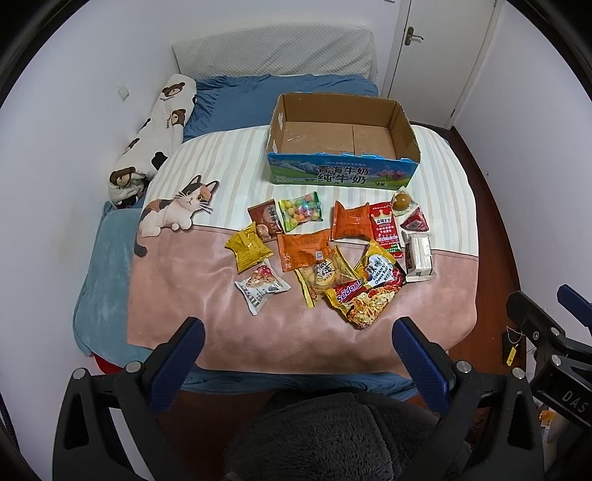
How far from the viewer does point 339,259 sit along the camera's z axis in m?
0.443

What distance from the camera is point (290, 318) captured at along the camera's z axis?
440 mm

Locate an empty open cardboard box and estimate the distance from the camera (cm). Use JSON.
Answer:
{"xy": [343, 174], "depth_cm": 46.9}

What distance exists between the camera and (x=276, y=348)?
43.2cm

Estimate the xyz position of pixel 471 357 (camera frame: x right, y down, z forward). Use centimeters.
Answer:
(106.2, 64.8, 95.8)

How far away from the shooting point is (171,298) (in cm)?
45.0

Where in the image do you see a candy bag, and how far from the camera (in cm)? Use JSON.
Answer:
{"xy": [300, 211], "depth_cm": 49.6}

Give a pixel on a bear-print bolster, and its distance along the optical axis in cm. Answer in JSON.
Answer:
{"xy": [156, 137], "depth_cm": 94.5}

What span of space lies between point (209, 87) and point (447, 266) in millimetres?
1766

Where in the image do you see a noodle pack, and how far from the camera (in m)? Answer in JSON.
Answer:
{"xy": [365, 300], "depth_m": 0.414}

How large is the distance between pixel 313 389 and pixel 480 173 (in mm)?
2118

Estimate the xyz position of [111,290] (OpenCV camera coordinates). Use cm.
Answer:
(-73.4, 15.8, 68.0)

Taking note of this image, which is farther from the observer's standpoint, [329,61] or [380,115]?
[329,61]

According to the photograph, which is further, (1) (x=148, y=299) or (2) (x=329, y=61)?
(2) (x=329, y=61)

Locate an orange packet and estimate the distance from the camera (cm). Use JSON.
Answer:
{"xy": [302, 250], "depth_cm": 47.0}

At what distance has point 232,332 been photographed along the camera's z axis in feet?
1.427

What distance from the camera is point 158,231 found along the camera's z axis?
0.489 m

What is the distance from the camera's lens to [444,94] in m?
1.353

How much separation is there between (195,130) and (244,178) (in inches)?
35.12

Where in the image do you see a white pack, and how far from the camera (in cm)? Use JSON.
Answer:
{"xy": [420, 258], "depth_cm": 42.0}

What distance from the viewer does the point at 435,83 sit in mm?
1278

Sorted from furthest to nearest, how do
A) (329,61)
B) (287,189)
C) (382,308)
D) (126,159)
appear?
1. (329,61)
2. (126,159)
3. (287,189)
4. (382,308)

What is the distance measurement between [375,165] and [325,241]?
0.190 meters
